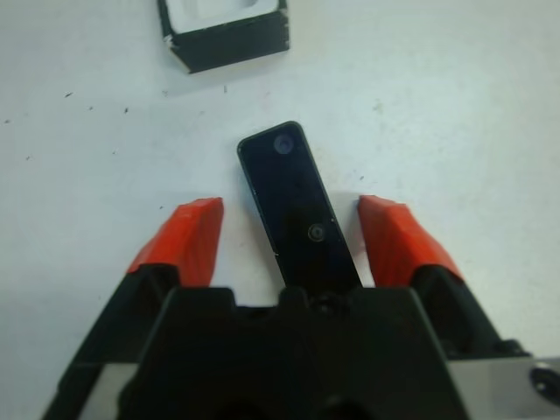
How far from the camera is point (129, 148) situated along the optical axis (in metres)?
0.120

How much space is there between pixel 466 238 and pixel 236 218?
102 mm

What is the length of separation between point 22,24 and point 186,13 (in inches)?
3.87

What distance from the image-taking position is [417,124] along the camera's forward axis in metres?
0.115

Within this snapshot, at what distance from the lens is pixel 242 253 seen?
4.67 inches

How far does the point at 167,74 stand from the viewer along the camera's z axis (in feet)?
0.393

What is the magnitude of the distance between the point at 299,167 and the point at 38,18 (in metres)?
0.152

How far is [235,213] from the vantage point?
0.390 feet

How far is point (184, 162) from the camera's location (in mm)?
119

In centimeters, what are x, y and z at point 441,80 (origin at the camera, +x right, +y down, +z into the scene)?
(6.8, -6.4, 11.5)

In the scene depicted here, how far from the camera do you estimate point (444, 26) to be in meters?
0.114

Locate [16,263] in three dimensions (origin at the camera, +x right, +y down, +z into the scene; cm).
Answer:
(-12.9, 1.8, 12.1)

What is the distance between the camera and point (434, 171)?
0.377ft

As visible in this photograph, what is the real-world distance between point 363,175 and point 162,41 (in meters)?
0.111

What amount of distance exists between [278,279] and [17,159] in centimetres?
13.7

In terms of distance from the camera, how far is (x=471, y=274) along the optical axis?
0.114m

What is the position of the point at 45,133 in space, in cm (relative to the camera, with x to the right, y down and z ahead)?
(-11.5, -4.4, 12.1)

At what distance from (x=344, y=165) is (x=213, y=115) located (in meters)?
0.064
